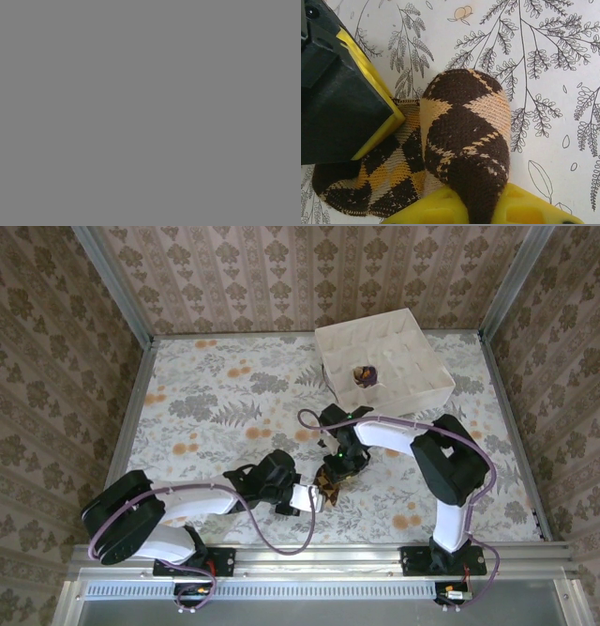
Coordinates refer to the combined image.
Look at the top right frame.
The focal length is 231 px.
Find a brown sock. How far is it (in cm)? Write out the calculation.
Position in the image: (463, 131)
Endpoints: (424, 161), (509, 161)
Size in pixels = 509 - 424 = 85 px
Actual size ≈ 3.2 cm
Depth = focal length * actual size / size in pixels = 231 * 3.2 / 85 = 8.7 cm
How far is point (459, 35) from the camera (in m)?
0.16
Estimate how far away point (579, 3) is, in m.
0.14
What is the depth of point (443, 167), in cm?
8.0
